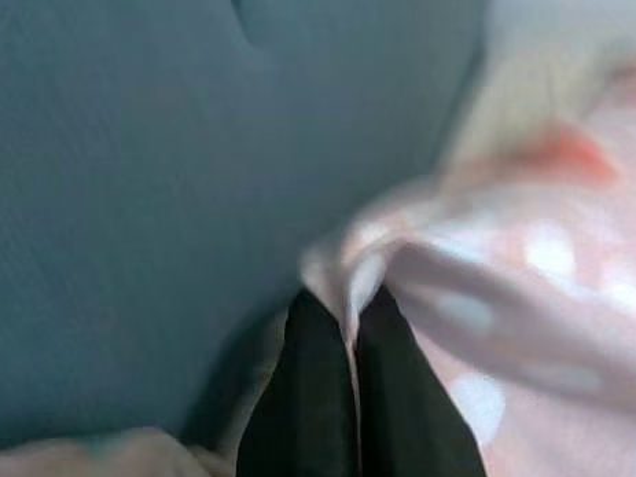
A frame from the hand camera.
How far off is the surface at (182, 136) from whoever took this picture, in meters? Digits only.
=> 0.161
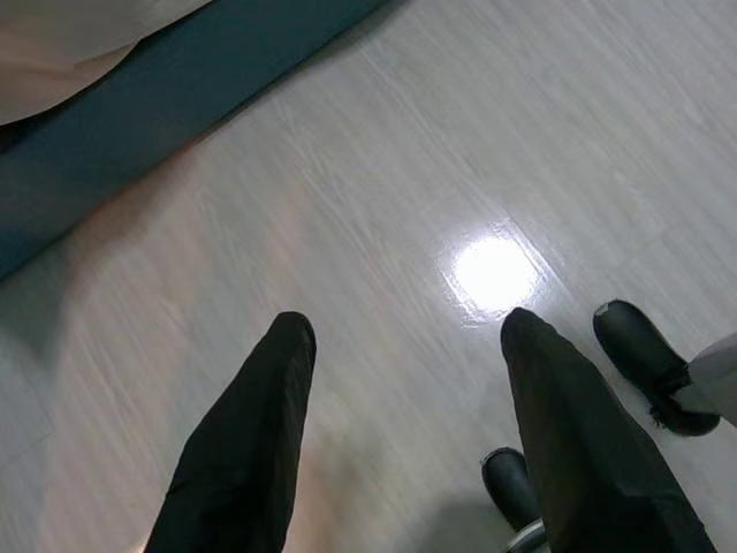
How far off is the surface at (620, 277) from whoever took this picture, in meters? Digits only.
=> 0.612
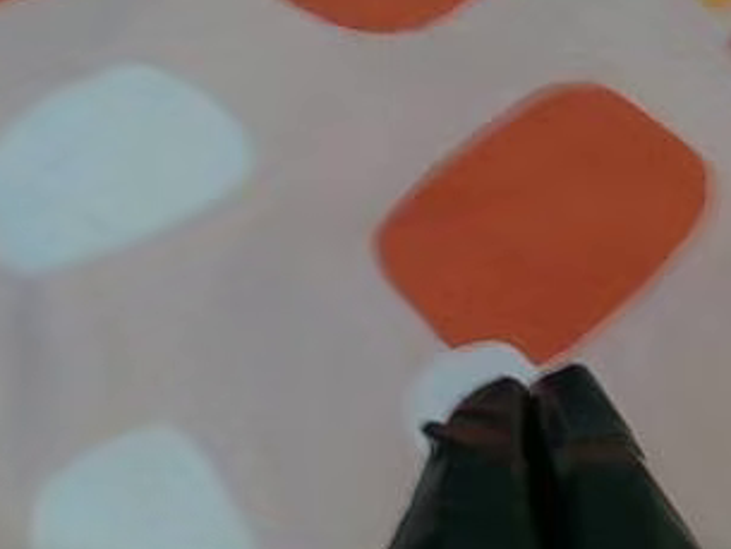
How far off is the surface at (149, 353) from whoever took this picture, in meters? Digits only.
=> 0.178
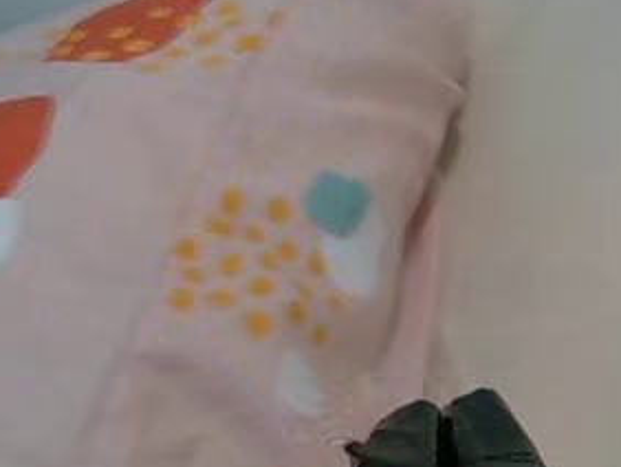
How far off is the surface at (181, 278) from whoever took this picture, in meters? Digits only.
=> 0.240
